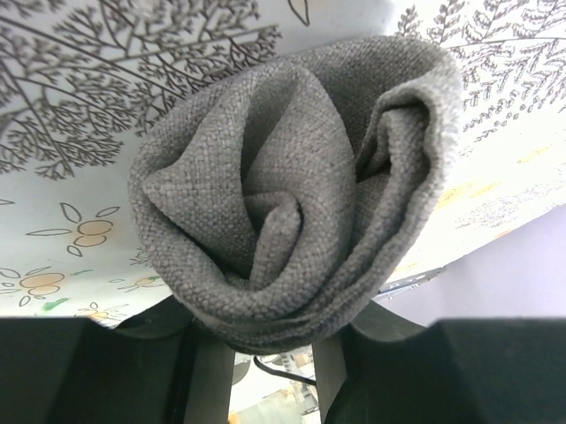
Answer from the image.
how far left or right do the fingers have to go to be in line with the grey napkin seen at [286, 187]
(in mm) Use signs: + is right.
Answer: +4
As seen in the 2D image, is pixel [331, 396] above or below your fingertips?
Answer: below
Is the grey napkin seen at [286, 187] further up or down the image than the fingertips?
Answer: up
